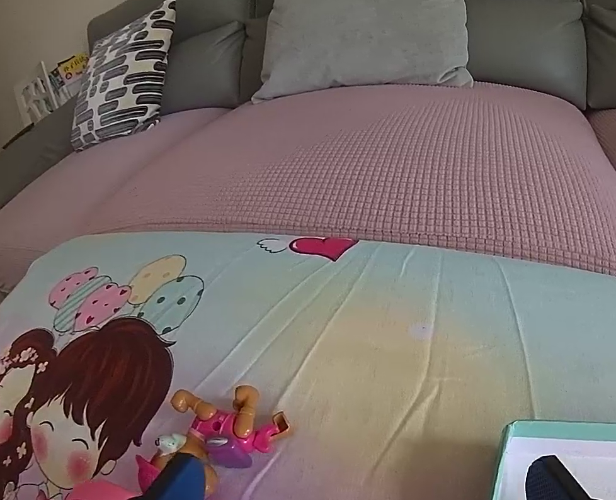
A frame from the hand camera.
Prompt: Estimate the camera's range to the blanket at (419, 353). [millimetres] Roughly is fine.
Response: 201 mm

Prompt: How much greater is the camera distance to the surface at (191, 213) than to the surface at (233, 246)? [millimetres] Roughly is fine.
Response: 102 mm

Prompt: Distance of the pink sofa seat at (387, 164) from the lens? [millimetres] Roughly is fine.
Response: 392 mm

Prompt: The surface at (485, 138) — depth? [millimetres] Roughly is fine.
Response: 410 mm

